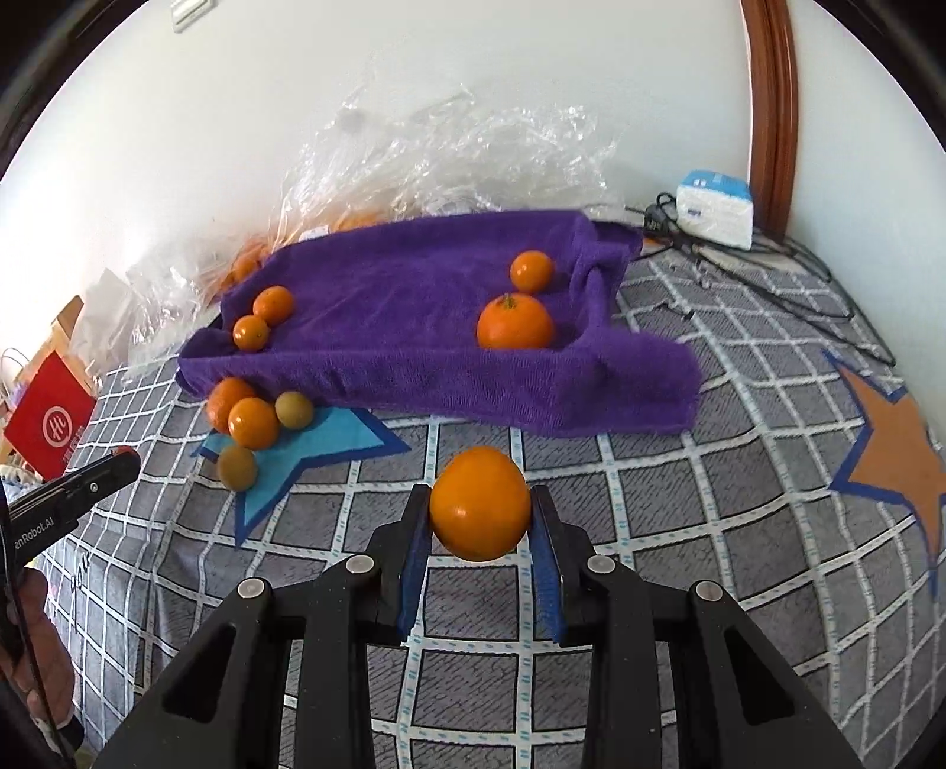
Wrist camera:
[request] the large orange at (480, 506) or the purple towel nearer to camera
(1) the large orange (2) the purple towel
[reply] 1
[request] open gripper how much for the large orange at (480, 506)? A rough figure will do.
[reply] 0.03 m
[request] Let me check the distance from the large orange at (480, 506) to the purple towel at (389, 300).
(1) 0.22 m (2) 0.11 m
[reply] 1
